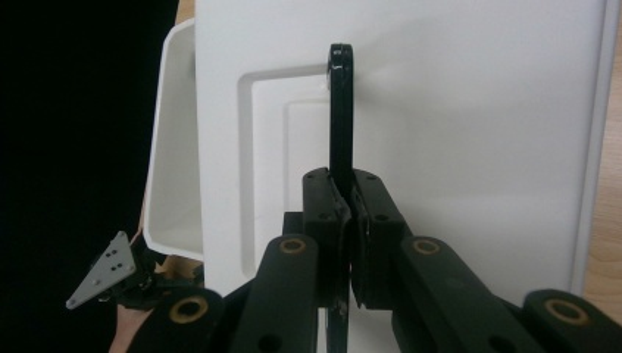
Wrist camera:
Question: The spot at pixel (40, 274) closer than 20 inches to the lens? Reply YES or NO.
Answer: NO

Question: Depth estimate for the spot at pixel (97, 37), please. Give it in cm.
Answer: Around 70.4 centimetres

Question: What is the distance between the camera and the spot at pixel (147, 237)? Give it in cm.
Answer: Around 32.8 centimetres

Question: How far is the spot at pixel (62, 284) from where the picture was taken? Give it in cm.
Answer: Around 80.6 centimetres

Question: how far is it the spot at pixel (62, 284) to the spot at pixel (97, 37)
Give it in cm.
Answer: Around 61.3 centimetres

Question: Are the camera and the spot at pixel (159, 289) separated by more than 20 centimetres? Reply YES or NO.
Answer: YES

